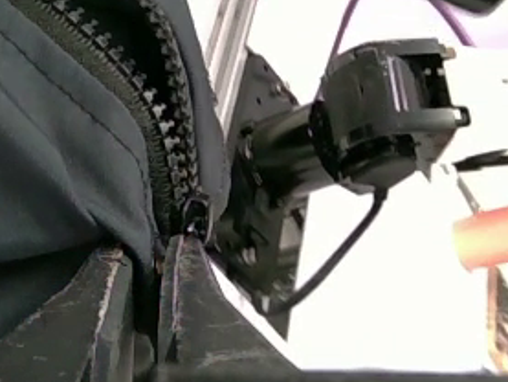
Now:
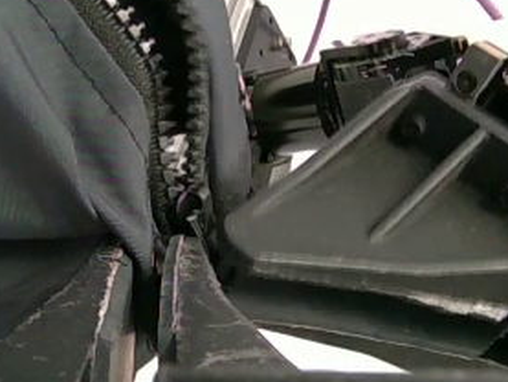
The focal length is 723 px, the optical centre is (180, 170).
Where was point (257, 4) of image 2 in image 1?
[250, 54]
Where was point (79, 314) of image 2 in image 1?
on the gripper
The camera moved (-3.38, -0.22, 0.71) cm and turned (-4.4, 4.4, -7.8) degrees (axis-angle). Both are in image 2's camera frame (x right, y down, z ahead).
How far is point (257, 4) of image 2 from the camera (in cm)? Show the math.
In image 1: (250, 54)
Lens distortion: small
With the camera's turn undone = (250, 54) rotated by (4.4, -4.4, 7.8) degrees = (214, 4)
Parallax in x = 214 - 257 = -43 px
Pixels from centre = 214 - 180 = 34 px
Depth = (focal length × move right - pixels from centre × move ahead) / parallax = (723 × (-3.38) - 34 × 0.71) / (-43) = (-2443.74 - 24.14) / (-43) = -2467.88 / (-43) = 57.4 cm
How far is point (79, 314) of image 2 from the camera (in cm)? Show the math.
In image 1: it moves with the camera, so can't triangulate
Estimated depth ≈ 9.9 cm
